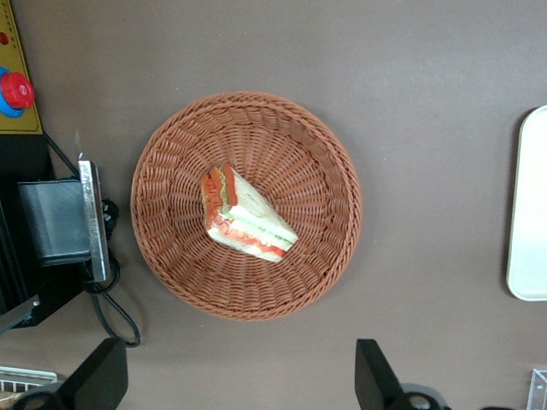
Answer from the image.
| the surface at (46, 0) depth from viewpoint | 510 mm |
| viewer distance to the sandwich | 422 mm |
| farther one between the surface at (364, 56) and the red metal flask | not visible |
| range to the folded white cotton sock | not visible |
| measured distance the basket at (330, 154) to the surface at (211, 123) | 154 mm |
